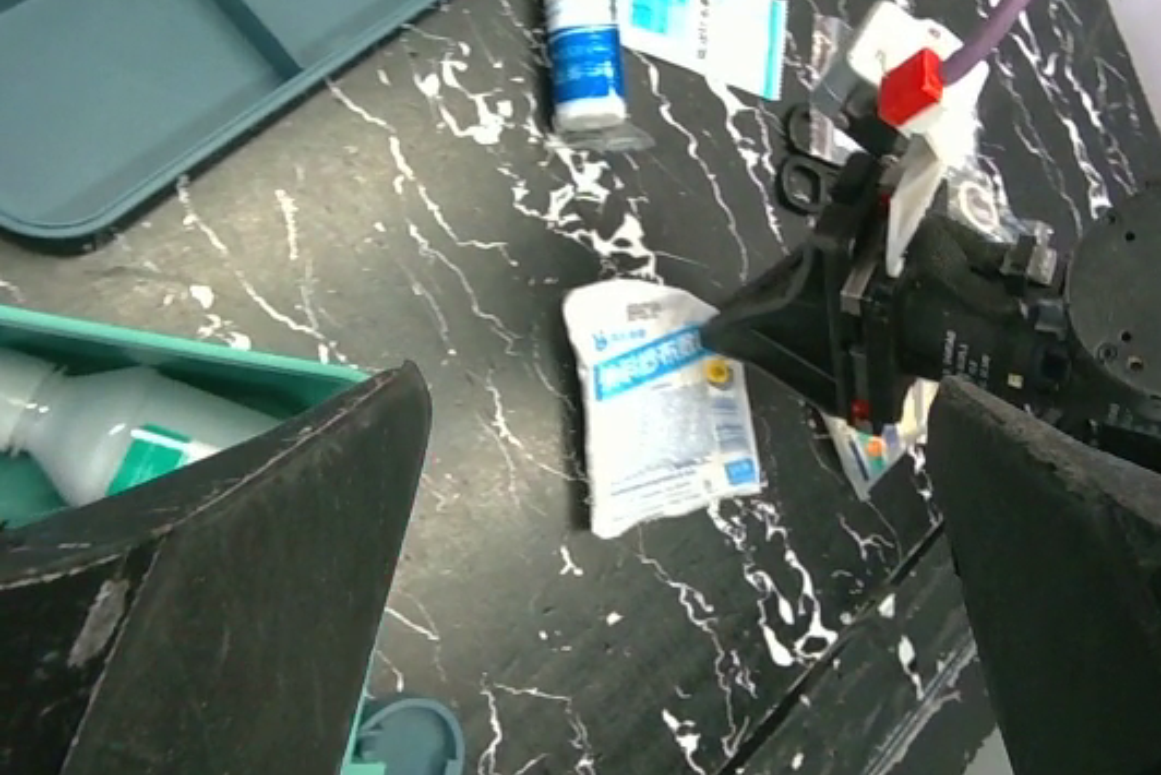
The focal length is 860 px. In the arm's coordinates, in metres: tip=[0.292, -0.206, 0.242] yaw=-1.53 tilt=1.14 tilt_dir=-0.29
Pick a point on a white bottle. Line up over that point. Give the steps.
White bottle: pixel (103, 431)
Where the gripper would land: (352, 409)
Error right in the image: about -0.081 m
Error up in the image: about -0.008 m
Image right, in the arm's axes = (cos(yaw), sin(yaw)) = (cos(-1.53), sin(-1.53)) = (0.041, -0.999)
Image up, in the arm's axes = (-sin(yaw), cos(yaw)) = (0.999, 0.041)
Move = error right * image right + error up * image up = -0.081 * (0.041, -0.999) + (-0.008) * (0.999, 0.041) = (-0.011, 0.081) m
New position = tip + move = (0.292, -0.206) + (-0.011, 0.081) = (0.281, -0.125) m
Length of the move = sqrt((-0.011)^2 + 0.081^2) = 0.082 m
Lined up already (within 0.02 m)? 0.082 >= 0.02, so no
